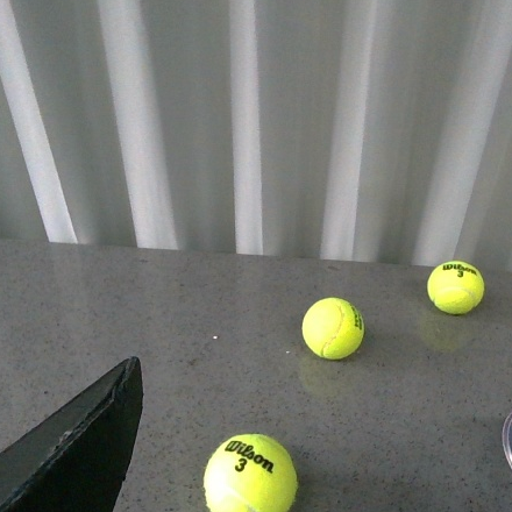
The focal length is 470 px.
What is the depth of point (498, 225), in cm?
68.2
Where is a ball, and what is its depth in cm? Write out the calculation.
Location: (251, 476)
Edge pixels: (204, 484), (297, 484)
Apparent size = 297 - 204 = 93 px
Physical size: about 6.7 cm
Depth = focal length * physical size / apparent size = 470 * 6.7 / 93 = 33.9 cm
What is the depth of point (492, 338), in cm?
56.1
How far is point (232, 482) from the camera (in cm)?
31.5
